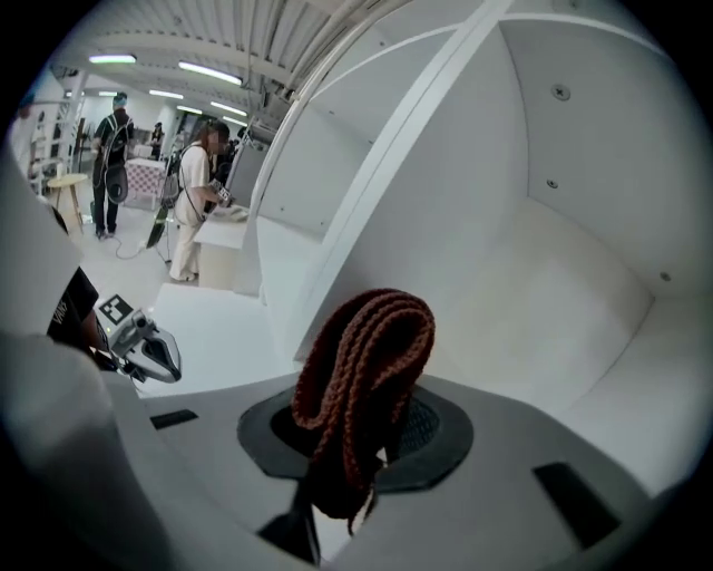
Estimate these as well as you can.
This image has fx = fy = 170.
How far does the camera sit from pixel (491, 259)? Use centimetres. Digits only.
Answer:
21.5
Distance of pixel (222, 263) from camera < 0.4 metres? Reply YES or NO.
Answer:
NO
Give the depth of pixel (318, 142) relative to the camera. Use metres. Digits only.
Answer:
0.349
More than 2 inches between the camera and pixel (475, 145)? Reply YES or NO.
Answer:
YES
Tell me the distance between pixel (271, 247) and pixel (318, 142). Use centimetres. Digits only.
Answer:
30.6
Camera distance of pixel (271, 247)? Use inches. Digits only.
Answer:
11.2
